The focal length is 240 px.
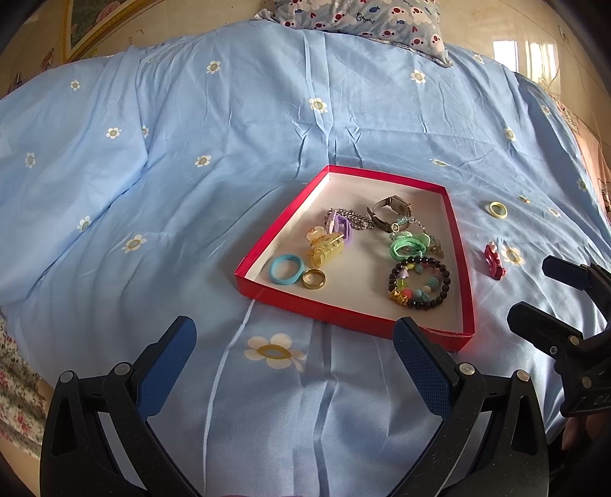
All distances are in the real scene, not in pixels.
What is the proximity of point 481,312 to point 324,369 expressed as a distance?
0.517 feet

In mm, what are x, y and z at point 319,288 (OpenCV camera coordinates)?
(23, 35, 223)

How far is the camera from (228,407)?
126mm

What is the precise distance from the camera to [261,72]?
1.585 feet

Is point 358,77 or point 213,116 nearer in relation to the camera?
point 358,77

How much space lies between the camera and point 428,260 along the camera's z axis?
218mm

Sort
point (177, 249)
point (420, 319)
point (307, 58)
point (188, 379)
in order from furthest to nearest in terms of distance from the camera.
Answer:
point (307, 58) > point (177, 249) > point (420, 319) > point (188, 379)

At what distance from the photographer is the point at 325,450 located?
0.11 metres

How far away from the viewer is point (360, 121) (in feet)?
1.70

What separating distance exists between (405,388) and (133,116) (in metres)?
0.91

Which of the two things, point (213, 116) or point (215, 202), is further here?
point (213, 116)

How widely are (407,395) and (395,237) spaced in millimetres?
170

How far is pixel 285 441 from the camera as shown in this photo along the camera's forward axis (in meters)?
0.11

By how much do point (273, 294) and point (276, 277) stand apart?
4.0 cm

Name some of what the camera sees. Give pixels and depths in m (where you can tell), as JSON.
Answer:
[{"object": "watch", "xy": [389, 212], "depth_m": 0.315}, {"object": "fuzzy green cord", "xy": [408, 244]}, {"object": "flat red box", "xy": [463, 267], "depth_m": 0.194}, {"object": "shiny gold ring", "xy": [313, 278]}, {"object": "blue hair tie", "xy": [286, 268]}]

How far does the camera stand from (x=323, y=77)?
1.609 ft

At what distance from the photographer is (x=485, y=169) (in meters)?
0.42

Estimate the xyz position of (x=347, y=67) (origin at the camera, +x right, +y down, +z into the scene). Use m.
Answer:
(0.143, -0.495, 0.481)
